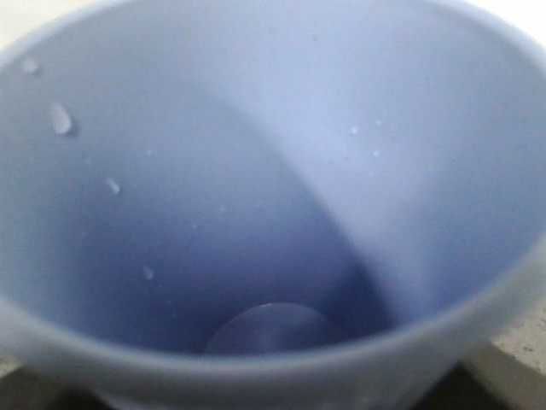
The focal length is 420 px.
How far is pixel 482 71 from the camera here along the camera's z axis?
78 mm

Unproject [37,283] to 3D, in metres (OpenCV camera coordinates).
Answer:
(-0.041, 0.015, 0.072)

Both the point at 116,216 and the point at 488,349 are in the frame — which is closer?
the point at 488,349

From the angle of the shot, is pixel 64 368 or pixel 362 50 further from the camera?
pixel 362 50

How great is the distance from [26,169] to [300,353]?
0.095 meters

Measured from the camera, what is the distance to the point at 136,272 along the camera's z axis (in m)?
0.102

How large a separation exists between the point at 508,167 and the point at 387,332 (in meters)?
0.039

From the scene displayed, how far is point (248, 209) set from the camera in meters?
0.117

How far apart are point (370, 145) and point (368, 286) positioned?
0.042m

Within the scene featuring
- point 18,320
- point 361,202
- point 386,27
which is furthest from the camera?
point 361,202

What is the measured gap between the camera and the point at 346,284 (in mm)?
127

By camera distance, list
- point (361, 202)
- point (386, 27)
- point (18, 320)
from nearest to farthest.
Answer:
point (18, 320) → point (386, 27) → point (361, 202)

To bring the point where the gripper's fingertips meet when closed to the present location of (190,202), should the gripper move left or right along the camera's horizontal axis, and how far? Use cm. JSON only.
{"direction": "left", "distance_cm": 2.3}

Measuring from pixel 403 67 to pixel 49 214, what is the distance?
0.251 feet

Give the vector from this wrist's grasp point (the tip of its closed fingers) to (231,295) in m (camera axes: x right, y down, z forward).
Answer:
(-0.015, 0.000, 0.016)

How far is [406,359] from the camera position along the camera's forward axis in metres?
0.076

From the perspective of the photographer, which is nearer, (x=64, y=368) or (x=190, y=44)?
(x=64, y=368)

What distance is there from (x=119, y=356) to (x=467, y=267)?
70 mm

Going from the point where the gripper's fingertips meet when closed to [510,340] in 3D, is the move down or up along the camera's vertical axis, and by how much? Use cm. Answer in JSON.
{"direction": "down", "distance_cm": 2.6}

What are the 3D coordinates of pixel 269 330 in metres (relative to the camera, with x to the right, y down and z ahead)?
(-0.002, 0.045, 0.140)

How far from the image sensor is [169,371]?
6.3 centimetres

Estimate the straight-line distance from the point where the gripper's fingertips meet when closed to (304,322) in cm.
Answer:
2.8

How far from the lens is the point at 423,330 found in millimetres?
81

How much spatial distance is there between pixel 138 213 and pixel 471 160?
74 millimetres

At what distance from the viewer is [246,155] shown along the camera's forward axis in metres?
0.108

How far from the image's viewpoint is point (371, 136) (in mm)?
99

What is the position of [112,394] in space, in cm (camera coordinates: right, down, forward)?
(-2.5, 3.0, 6.4)
